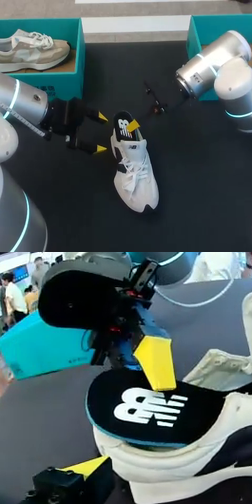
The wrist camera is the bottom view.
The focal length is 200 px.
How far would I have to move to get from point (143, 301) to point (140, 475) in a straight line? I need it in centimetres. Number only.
15.6
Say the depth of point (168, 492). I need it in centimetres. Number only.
17.2
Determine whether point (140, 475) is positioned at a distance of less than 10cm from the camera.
no
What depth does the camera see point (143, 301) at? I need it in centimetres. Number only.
18.3
